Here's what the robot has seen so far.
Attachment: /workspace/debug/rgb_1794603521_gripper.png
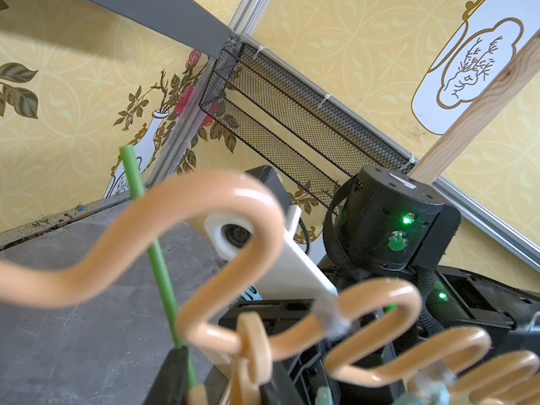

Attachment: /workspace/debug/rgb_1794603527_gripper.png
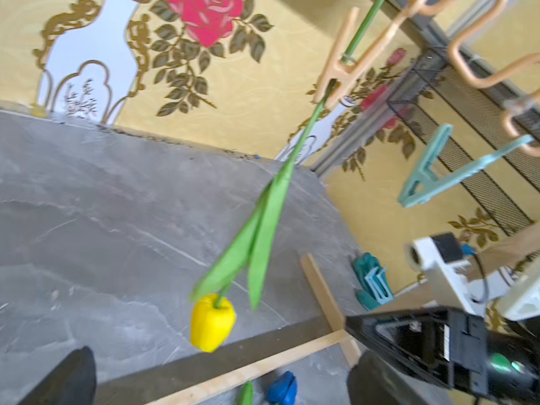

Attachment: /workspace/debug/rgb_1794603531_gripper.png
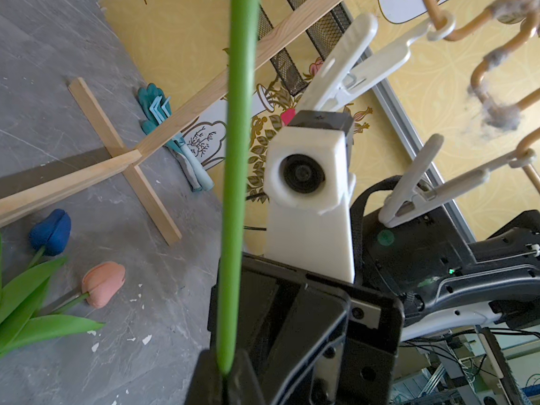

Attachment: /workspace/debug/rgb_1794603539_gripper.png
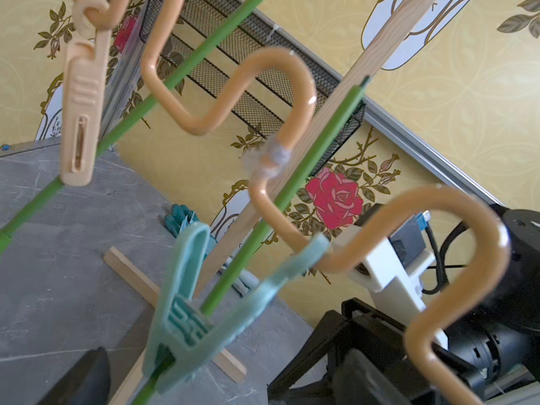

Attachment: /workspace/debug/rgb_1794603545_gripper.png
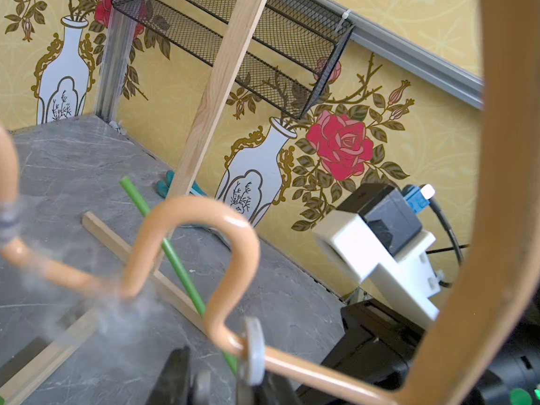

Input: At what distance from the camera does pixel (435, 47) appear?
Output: 53.2 cm.
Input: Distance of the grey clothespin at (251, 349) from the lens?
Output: 8.1 cm.
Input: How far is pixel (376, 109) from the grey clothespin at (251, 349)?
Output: 57.4 cm.
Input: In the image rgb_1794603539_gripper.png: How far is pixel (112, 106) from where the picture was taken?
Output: 69.3 cm.
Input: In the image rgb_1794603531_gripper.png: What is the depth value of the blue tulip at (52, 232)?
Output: 26.5 cm.
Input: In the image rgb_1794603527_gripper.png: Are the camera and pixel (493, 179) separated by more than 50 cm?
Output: Yes.
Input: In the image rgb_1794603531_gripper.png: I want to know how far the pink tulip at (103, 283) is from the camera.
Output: 29.9 cm.
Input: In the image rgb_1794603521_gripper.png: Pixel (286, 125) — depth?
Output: 69.5 cm.
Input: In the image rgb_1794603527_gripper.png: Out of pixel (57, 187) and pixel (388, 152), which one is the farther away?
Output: Pixel (388, 152).
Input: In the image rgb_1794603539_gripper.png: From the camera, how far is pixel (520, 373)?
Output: 24.5 cm.
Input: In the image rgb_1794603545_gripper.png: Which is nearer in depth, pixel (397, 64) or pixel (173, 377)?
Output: Pixel (173, 377).
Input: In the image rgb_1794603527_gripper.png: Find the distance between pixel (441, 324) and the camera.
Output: 30.0 cm.
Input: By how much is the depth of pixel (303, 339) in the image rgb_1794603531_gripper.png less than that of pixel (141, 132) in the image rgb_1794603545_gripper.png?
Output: 61.9 cm.
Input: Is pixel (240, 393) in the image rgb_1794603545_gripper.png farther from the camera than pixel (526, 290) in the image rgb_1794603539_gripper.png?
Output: No.
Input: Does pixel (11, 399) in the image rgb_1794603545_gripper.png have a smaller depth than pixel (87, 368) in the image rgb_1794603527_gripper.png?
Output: No.
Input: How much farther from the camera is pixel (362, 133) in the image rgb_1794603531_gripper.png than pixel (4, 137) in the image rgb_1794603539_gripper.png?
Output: 23.6 cm.
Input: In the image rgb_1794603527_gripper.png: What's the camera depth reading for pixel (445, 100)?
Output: 75.7 cm.
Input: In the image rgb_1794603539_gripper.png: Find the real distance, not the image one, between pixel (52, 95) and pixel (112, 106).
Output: 17.2 cm.
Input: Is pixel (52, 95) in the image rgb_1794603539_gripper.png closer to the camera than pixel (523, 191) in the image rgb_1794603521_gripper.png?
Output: Yes.
